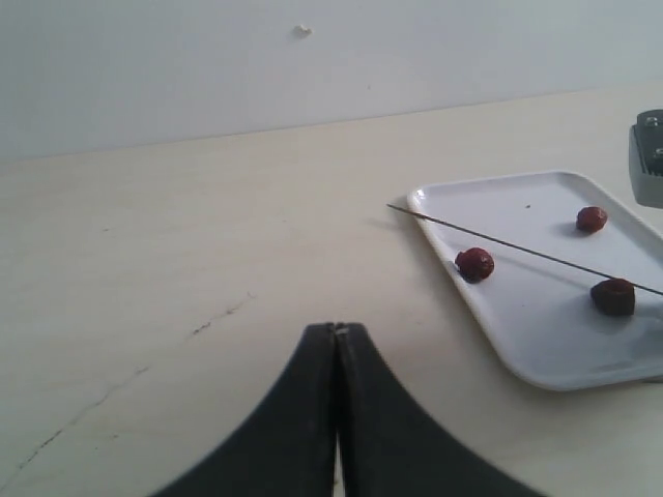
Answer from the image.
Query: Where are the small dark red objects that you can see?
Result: In the white tray
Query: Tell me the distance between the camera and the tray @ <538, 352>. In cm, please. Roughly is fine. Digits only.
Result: 35
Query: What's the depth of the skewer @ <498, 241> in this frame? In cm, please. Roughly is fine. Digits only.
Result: 46
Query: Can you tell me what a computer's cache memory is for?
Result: It keeps frequently used data close to the processor so that it can be accessed faster.
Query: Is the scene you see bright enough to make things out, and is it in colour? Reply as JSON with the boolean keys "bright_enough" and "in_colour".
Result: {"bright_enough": true, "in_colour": true}
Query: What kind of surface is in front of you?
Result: It is a pale, wood-toned tabletop with some darker streaks.
